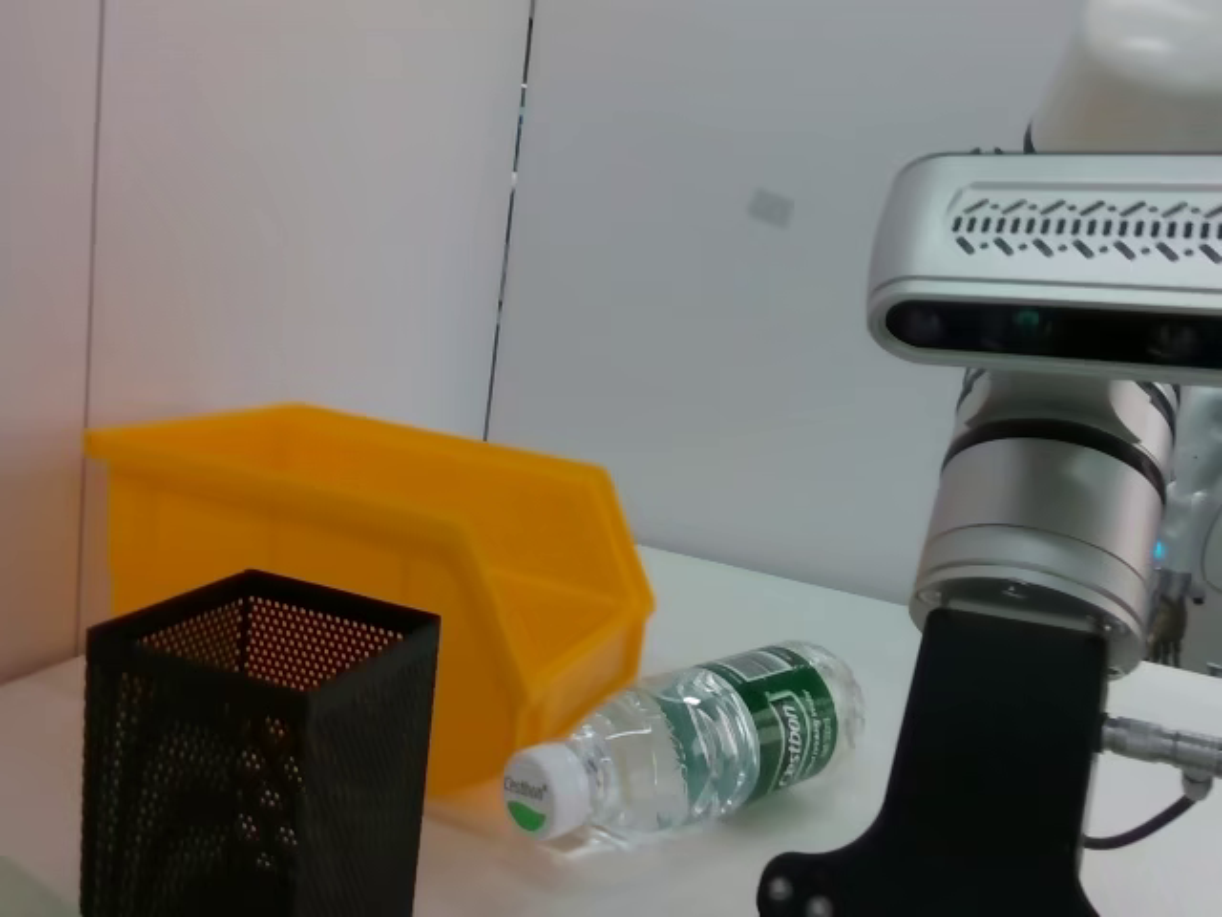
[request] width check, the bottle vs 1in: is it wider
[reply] Yes
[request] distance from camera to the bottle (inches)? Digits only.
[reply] 17.3
